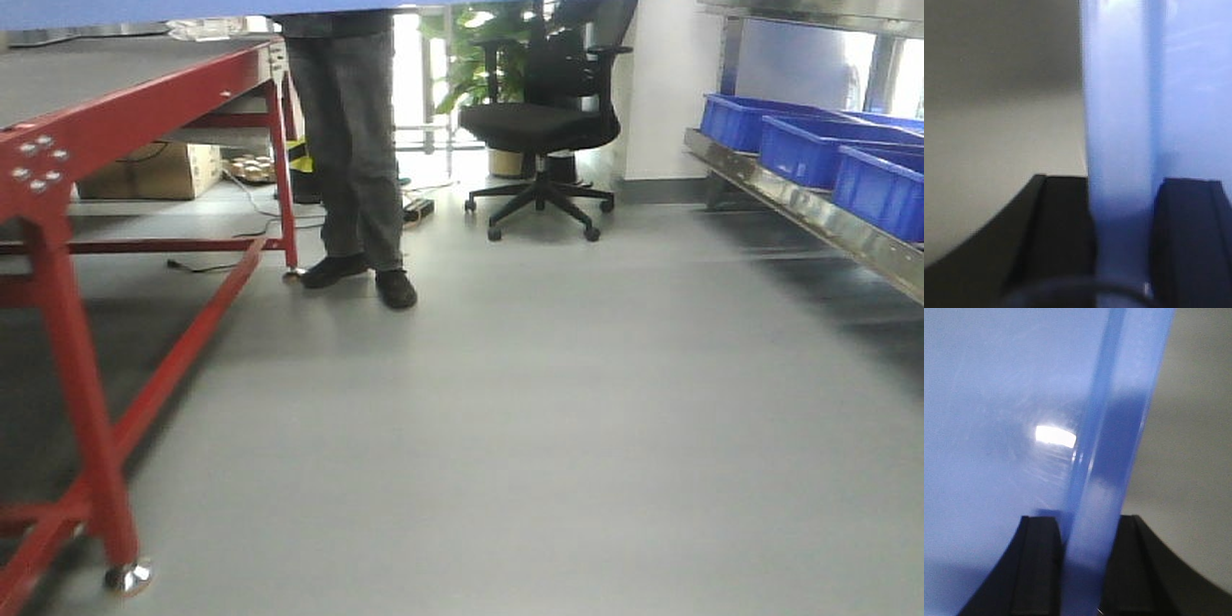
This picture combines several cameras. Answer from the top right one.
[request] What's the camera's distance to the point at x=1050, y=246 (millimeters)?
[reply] about 90 mm
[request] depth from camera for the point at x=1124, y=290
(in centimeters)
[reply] about 10.7 cm
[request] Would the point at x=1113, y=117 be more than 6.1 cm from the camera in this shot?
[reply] yes
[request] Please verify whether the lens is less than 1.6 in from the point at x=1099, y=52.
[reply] no
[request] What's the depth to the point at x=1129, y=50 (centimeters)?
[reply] about 9.4 cm
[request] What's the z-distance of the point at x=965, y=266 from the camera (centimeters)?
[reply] about 7.9 cm
